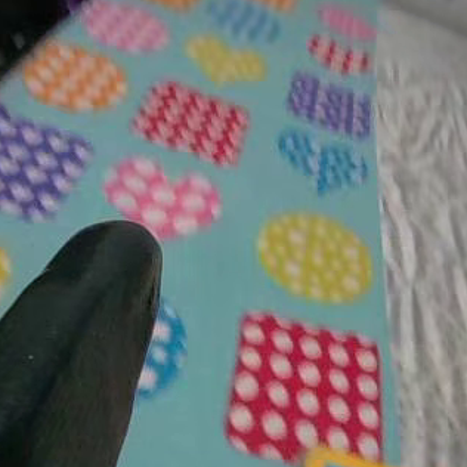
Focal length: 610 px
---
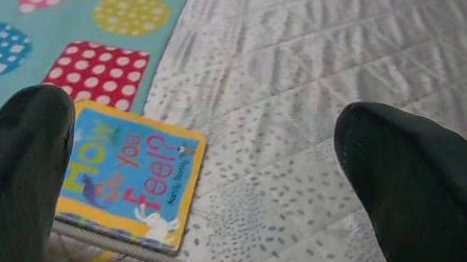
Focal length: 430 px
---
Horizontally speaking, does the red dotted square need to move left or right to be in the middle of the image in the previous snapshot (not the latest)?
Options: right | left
left
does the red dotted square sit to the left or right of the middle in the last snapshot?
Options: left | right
left
